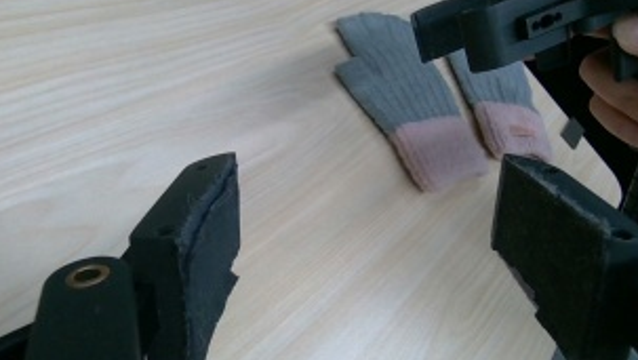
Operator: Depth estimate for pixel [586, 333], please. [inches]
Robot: 2.8 in.
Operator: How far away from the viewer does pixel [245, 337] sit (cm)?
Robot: Looks like 22.7 cm.
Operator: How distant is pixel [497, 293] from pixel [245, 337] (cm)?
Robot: I'd say 18.7 cm.
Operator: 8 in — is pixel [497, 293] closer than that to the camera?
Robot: No.
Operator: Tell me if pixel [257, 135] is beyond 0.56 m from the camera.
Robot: No.
